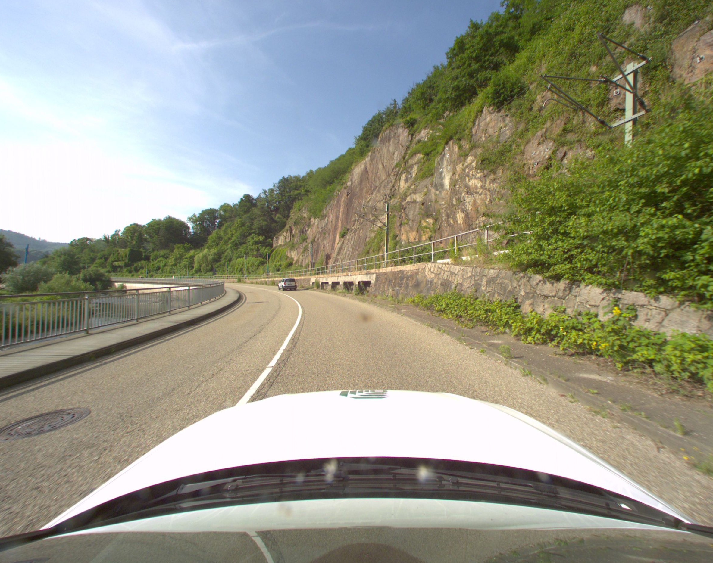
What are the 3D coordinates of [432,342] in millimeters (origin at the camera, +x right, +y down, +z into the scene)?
(1843, 1459, 7085)

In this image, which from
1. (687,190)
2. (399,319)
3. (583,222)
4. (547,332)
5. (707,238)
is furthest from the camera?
(399,319)

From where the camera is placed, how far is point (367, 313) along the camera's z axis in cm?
1315

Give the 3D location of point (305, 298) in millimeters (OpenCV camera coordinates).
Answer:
(-4407, 1400, 25077)

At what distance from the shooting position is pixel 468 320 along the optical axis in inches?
367

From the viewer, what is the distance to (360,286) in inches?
996

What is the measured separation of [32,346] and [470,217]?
74.5 ft

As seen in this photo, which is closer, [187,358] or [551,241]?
[551,241]

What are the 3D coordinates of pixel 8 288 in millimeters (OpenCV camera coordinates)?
(-76599, 1582, 65117)

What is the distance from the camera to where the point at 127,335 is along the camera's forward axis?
8.47 meters

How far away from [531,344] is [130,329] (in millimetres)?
11414

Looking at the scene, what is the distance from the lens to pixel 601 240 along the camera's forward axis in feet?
14.9

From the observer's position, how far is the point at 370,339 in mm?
7592

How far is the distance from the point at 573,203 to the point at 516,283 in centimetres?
266

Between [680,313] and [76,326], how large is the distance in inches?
502

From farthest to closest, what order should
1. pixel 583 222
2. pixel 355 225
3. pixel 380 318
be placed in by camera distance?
1. pixel 355 225
2. pixel 380 318
3. pixel 583 222

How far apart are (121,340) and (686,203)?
38.3 feet

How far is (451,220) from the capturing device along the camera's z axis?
77.9 ft

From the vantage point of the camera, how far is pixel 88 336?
27.1ft

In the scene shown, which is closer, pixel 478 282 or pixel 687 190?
pixel 687 190

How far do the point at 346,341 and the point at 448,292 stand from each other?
5715 millimetres

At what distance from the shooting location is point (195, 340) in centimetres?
870
